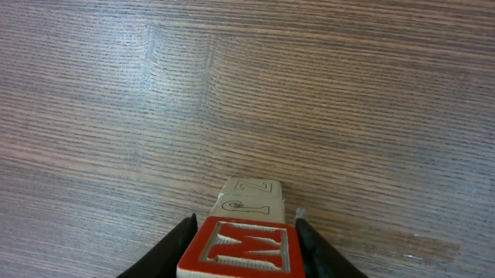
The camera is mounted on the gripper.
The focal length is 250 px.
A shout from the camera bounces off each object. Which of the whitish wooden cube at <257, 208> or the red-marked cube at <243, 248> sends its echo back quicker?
the red-marked cube
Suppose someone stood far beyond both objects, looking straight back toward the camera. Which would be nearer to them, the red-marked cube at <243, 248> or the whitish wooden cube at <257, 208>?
the whitish wooden cube
